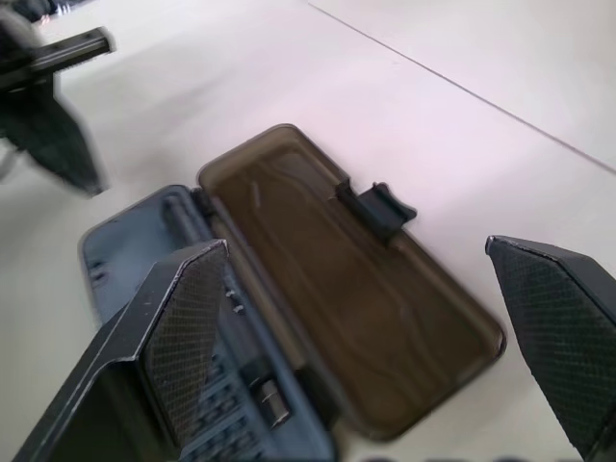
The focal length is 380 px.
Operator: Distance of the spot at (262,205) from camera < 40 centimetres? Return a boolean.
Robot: True
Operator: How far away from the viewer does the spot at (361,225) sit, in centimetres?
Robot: 22.9
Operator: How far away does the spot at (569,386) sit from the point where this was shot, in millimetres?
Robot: 71
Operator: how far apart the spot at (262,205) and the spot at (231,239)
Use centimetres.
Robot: 3.2
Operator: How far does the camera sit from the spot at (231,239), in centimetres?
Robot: 24.0
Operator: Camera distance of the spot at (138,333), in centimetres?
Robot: 6.1
